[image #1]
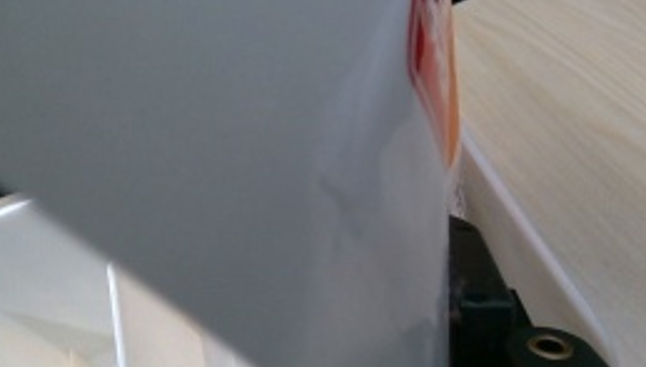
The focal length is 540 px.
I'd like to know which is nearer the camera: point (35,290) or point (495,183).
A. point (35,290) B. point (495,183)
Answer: B
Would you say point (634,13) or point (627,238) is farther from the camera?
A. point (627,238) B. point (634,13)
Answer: B
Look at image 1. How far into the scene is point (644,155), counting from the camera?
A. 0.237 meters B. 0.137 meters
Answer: A
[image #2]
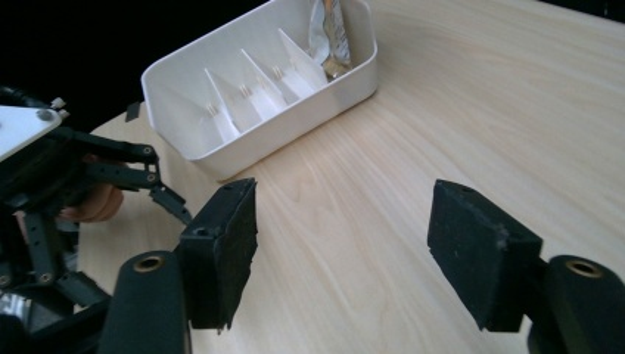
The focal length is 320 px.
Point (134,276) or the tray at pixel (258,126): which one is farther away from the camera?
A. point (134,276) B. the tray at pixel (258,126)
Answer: B
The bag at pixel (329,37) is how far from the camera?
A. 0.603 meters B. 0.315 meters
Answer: B
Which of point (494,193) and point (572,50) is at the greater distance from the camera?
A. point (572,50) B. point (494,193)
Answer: A
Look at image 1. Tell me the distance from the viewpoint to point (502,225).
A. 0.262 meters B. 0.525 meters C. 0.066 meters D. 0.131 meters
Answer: D
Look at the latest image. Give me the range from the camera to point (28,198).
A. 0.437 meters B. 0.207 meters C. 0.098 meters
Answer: B
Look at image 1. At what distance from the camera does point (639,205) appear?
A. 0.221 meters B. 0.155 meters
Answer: A
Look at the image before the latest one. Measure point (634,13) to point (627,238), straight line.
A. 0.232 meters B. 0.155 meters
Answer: B
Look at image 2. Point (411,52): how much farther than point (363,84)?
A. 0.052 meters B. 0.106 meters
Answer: A
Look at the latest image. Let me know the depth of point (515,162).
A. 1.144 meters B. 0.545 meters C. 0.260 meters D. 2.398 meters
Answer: C
